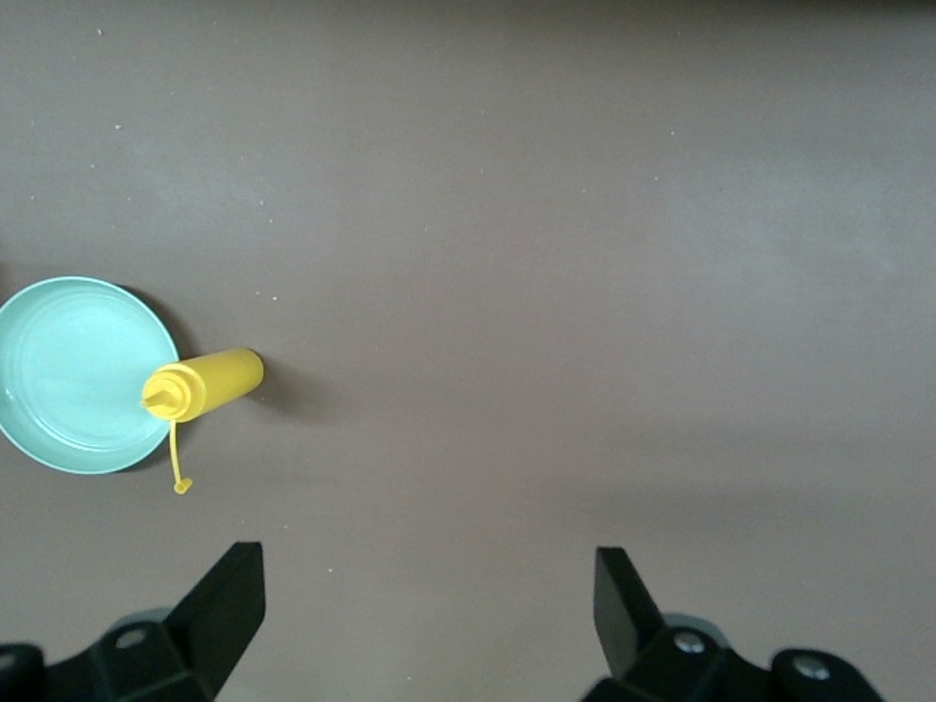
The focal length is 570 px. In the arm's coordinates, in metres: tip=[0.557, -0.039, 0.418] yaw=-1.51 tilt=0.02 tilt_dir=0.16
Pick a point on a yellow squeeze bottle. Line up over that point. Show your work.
Yellow squeeze bottle: at (190, 388)
Spot straight below the gripper: (458, 374)
Offset right in the image ≈ -0.205 m
Offset up in the image ≈ 0.010 m, after correcting for the viewing angle (in raw pixels, the point is below the landing spot)
Image right, in the arm's axes = (cos(yaw), sin(yaw)) = (cos(-1.51), sin(-1.51)) = (0.061, -0.998)
Image up, in the arm's axes = (-sin(yaw), cos(yaw)) = (0.998, 0.061)
Move = offset right × image right + offset up × image up = -0.205 × (0.061, -0.998) + 0.010 × (0.998, 0.061) = (-0.003, 0.205) m
New position = tip + move = (0.557, -0.039) + (-0.003, 0.205) = (0.554, 0.166) m
Distance to move = √((-0.003)² + 0.205²) = 0.205 m
Lined up to begin with (within 0.02 m)? 0.205 ≥ 0.02, so no
